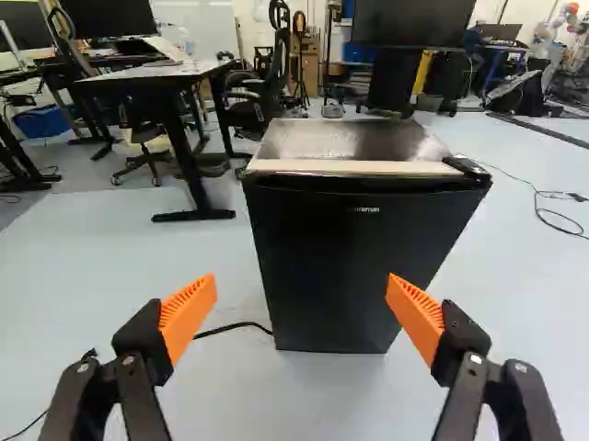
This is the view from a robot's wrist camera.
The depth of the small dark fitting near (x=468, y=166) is 42.9 centimeters.
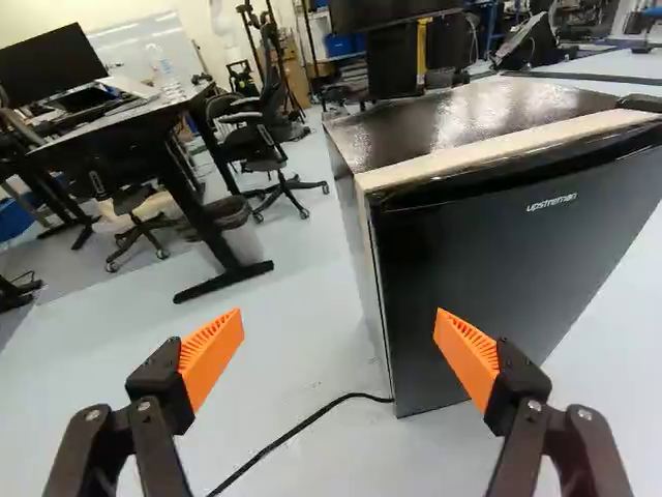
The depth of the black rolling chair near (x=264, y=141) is 150.2 centimeters.
